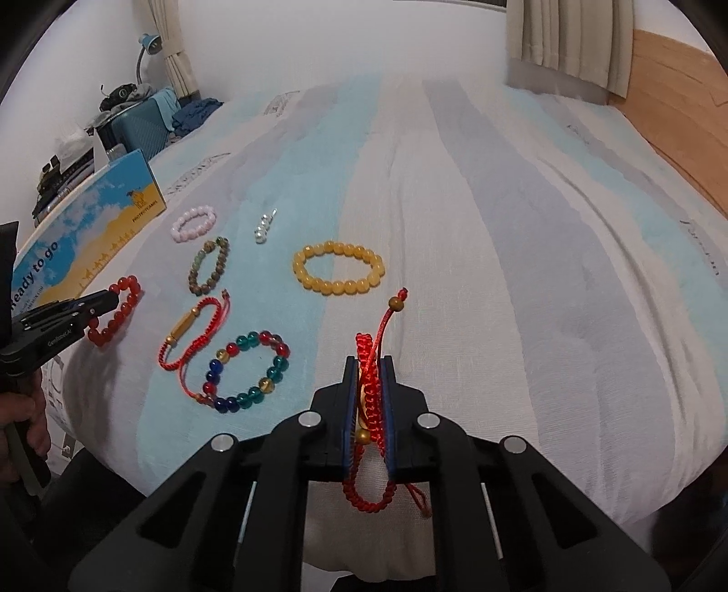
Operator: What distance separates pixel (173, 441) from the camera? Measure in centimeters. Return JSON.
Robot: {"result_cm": 13.8}
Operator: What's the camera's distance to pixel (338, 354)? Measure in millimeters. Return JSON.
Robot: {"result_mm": 179}
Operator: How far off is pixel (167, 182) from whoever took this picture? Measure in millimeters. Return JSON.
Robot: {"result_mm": 472}
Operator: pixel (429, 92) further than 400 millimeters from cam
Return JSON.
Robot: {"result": true}
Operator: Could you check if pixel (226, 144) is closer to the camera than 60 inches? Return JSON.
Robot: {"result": true}
